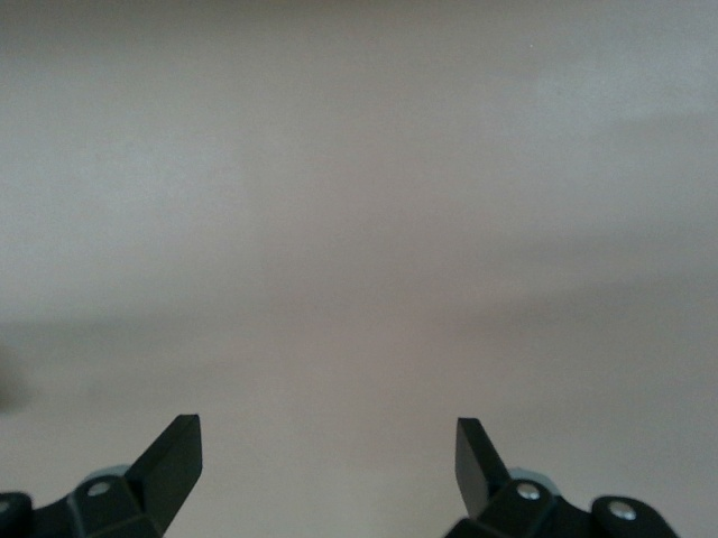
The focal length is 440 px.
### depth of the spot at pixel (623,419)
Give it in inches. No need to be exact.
23

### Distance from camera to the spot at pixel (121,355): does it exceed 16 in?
Yes

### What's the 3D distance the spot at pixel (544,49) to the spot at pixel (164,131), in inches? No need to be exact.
18

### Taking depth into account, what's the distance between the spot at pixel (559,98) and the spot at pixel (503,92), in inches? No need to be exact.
3

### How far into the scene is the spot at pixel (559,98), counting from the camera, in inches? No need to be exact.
20

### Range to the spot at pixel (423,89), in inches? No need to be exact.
20

